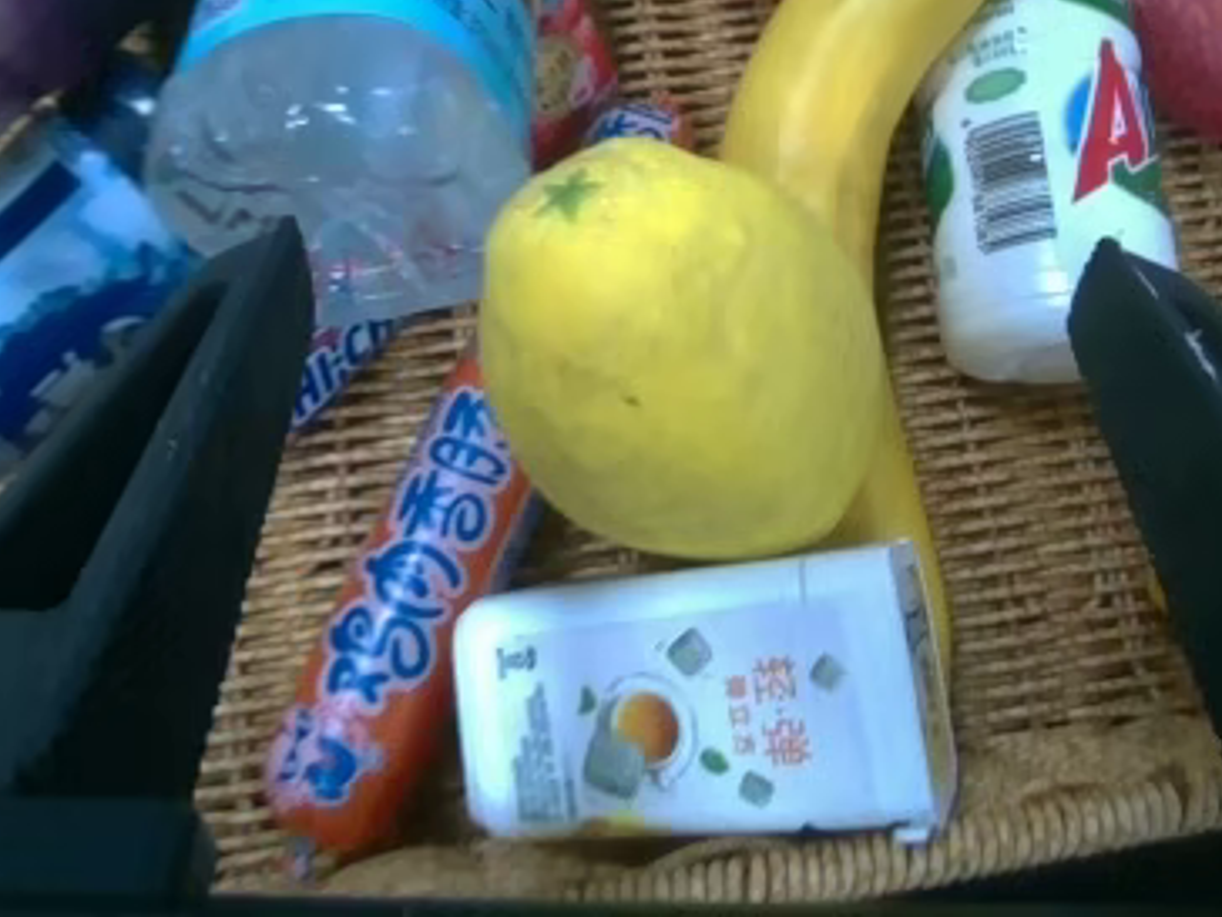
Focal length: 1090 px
[INFO] the lemon @ (679, 330) width: 66 mm.
[INFO] true width of the white carton: 40 mm.
[INFO] longest side of the white carton: 81 mm.
[INFO] the white carton distance to camera: 176 mm.
[INFO] the lemon @ (679, 330) range from camera: 156 mm.
